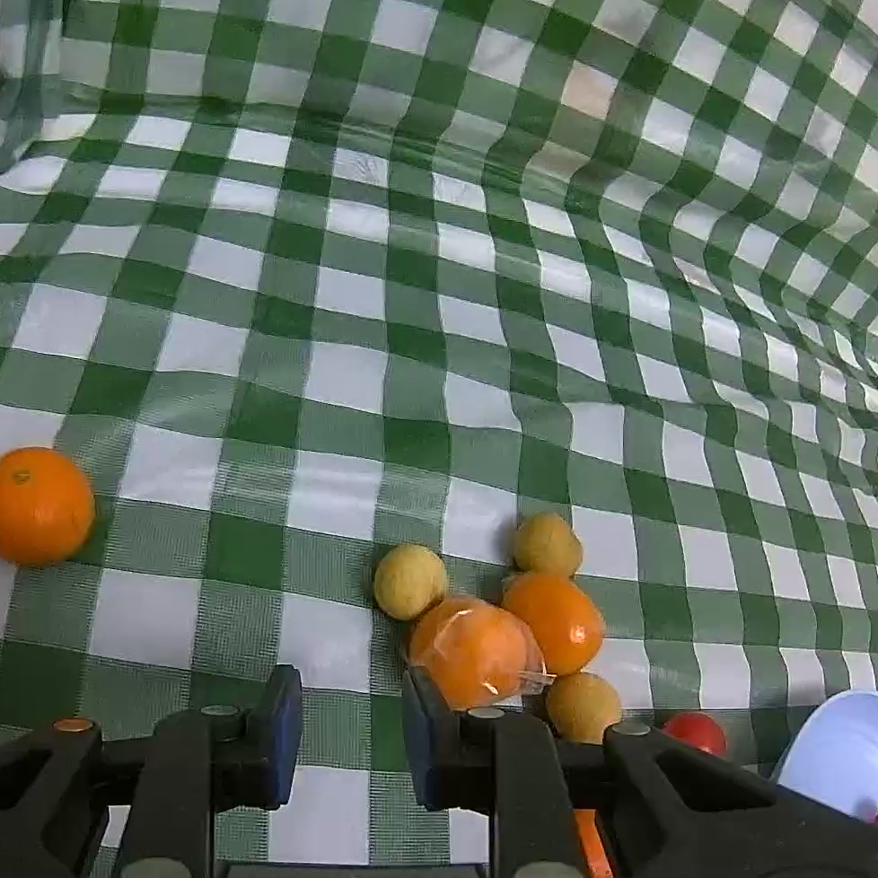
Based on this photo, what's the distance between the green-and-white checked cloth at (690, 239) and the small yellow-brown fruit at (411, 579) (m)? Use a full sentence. Measured in 3D, the distance from the green-and-white checked cloth at (690, 239) to the small yellow-brown fruit at (411, 579) is 0.384 metres.
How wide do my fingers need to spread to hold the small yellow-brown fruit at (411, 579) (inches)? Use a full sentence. Width-wise, the small yellow-brown fruit at (411, 579) comes in at 1.1 inches.
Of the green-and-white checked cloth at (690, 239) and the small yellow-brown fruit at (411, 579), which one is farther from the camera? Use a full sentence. Between the small yellow-brown fruit at (411, 579) and the green-and-white checked cloth at (690, 239), the object deeper in the scene is the green-and-white checked cloth.
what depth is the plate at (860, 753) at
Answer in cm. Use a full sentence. The range from the camera to the plate at (860, 753) is 26.2 centimetres.
